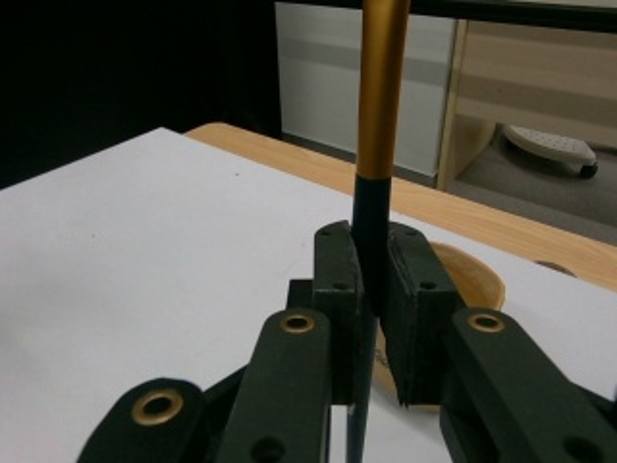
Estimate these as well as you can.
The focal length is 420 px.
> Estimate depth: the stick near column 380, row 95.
~0.076 metres
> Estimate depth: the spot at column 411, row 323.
~0.076 metres
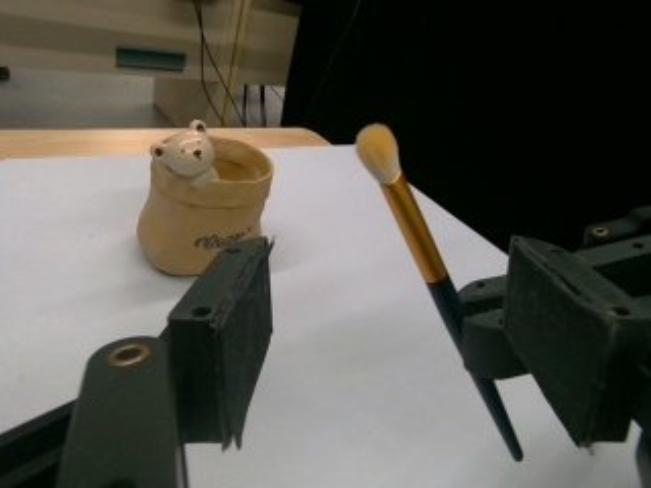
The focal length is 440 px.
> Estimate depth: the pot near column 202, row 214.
~0.280 metres
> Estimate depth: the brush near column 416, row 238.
~0.121 metres
